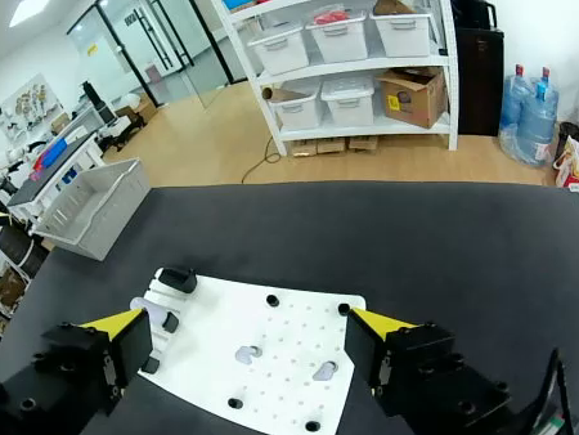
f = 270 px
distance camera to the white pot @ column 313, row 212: white pot not found
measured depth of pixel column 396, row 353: 7 cm
